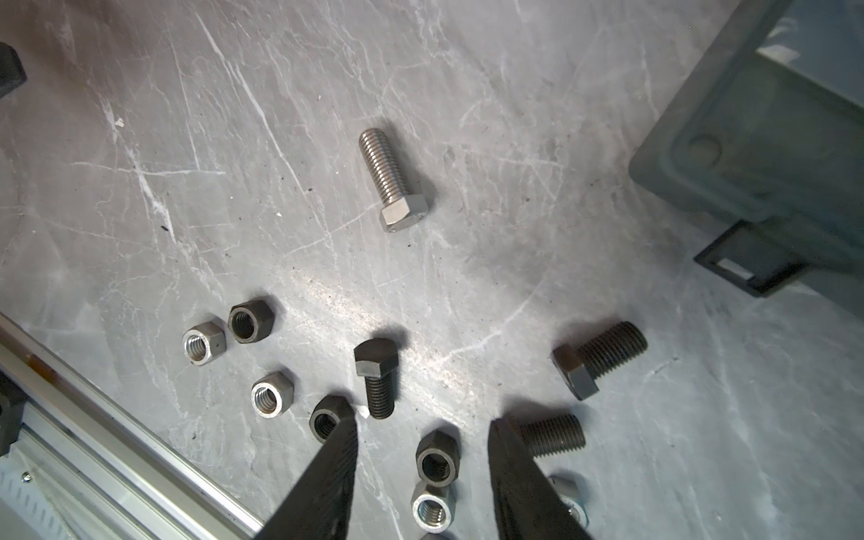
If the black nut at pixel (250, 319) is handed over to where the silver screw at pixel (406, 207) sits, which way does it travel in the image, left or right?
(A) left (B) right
B
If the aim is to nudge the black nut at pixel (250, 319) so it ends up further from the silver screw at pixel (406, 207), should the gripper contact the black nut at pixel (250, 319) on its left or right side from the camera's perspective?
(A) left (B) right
B
